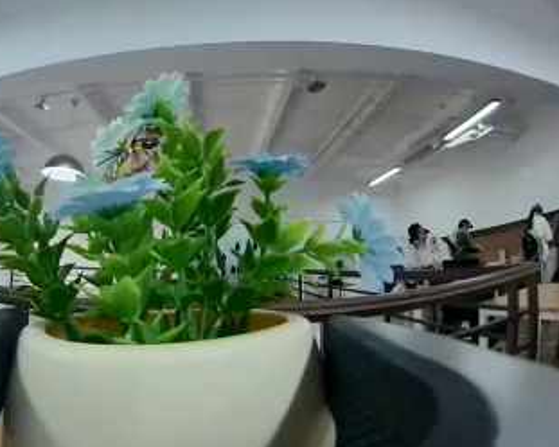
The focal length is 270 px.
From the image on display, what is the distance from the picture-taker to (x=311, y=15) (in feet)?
4.389

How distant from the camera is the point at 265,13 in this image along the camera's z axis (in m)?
1.277

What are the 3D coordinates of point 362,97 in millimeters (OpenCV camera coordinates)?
(1461, -1995, 4441)

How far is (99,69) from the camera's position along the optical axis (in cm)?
112.0

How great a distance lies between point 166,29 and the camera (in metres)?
1.133

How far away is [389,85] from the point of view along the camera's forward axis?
401.9 cm

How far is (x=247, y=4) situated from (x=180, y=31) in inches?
16.83

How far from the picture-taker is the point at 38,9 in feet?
3.143

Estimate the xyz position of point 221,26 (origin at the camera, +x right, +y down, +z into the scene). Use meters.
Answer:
(-0.228, -1.034, 1.205)

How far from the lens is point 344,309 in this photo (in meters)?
1.156

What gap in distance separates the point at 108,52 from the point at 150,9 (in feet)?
1.236

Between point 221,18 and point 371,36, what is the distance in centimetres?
83.3

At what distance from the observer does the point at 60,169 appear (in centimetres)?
236.3

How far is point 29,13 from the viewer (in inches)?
36.99

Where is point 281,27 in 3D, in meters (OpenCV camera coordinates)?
(0.080, -1.017, 1.276)
